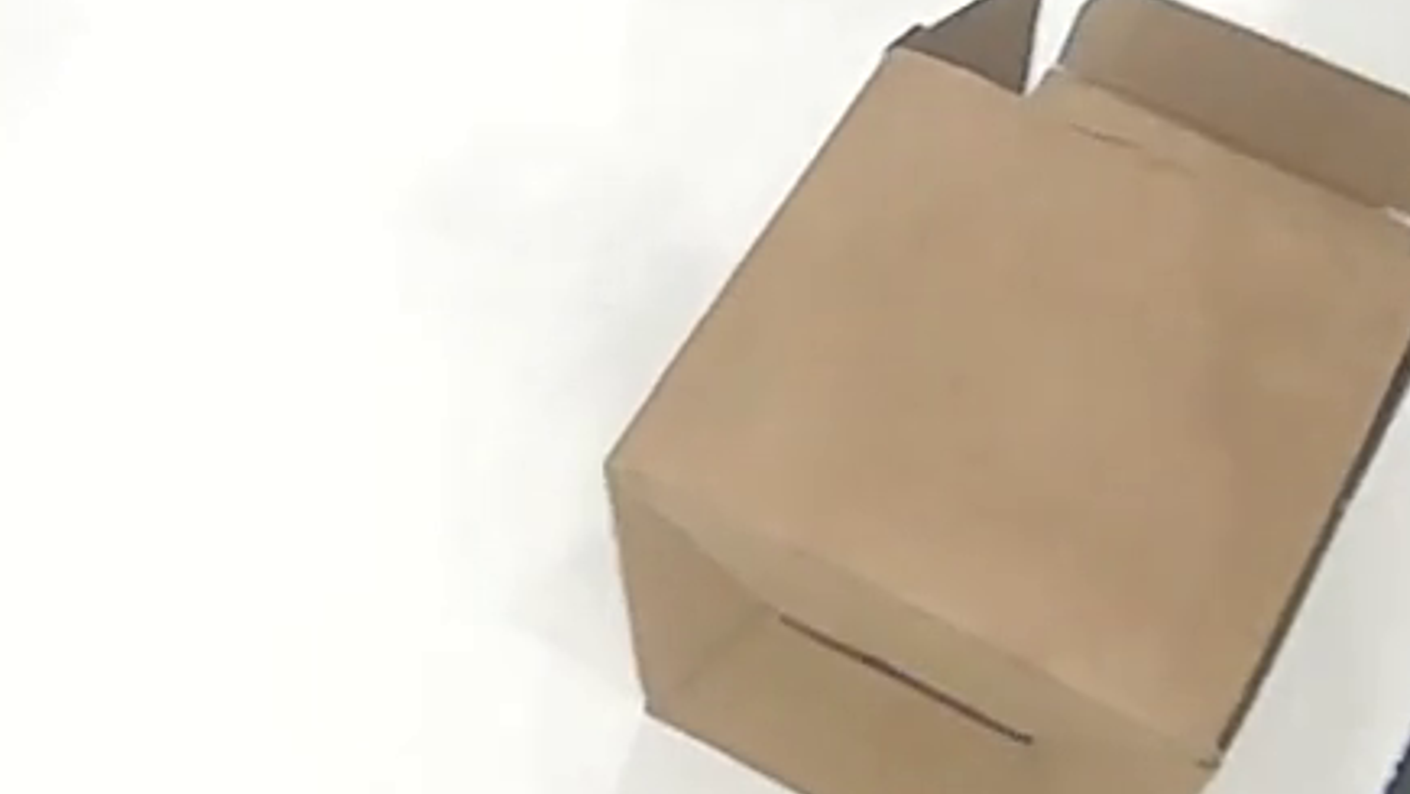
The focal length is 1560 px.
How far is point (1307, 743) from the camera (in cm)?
25.4
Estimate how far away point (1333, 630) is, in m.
0.263
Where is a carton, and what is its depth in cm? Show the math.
Pixel: (1025, 452)
Edges: (746, 250), (1318, 562)
Size in pixels = sqrt((1318 - 746)**2 + (562 - 250)**2) = 652 px
Physical size ~ 8.1 cm
Distance from the camera = focal length * physical size / size in pixels = 1560 * 8.1 / 652 = 19.4 cm
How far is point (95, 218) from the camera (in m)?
0.319
